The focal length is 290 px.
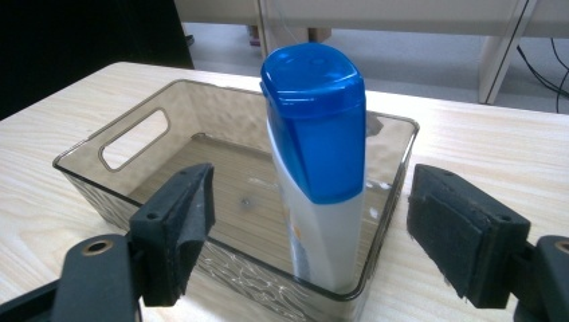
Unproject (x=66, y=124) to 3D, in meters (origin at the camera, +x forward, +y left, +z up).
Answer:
(0.441, 0.331, 0.056)

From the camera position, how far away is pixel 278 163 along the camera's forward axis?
114 millimetres

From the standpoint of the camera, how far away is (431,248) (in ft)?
0.28

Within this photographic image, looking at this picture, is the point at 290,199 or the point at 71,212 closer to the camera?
the point at 290,199

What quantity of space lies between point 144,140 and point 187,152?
7.8 centimetres

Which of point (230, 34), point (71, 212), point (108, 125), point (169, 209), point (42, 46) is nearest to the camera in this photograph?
point (169, 209)

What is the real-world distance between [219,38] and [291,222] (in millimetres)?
2624

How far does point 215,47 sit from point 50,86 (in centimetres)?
153.2

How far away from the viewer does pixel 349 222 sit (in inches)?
4.31

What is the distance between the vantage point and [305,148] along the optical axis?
94mm

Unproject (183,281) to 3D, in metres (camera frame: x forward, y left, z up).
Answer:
(0.074, 0.026, -0.031)

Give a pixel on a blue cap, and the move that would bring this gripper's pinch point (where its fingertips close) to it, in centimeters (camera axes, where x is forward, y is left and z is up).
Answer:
[316, 134], offset (-2.0, -0.1, 1.5)

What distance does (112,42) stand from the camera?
1.11 m

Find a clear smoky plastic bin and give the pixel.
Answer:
[222,114]

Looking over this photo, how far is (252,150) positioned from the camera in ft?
1.12

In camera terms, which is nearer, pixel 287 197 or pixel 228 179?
pixel 287 197

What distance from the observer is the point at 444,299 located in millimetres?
200

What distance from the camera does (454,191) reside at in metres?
0.08

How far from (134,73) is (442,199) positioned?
60.4cm
